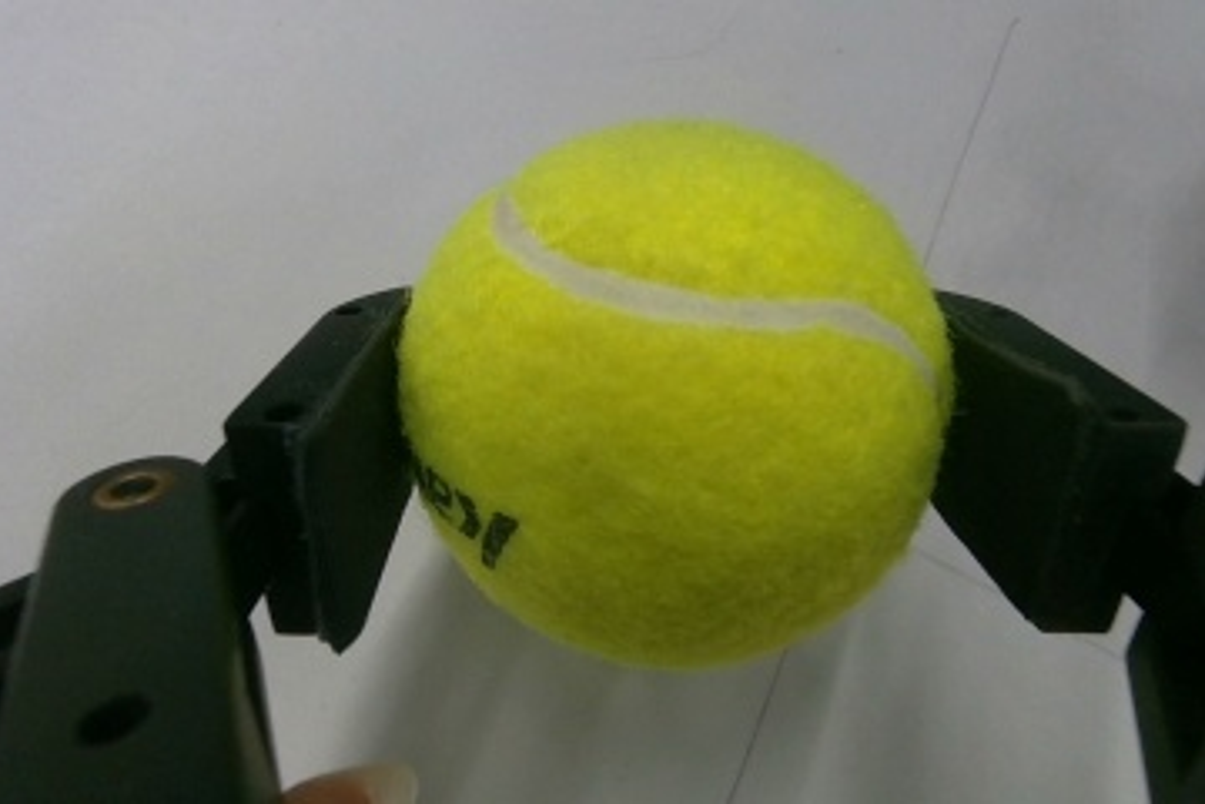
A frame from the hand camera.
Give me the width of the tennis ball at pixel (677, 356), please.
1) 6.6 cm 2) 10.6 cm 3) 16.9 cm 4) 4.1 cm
1) 6.6 cm
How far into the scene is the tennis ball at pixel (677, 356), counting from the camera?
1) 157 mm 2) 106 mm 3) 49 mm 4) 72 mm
4) 72 mm
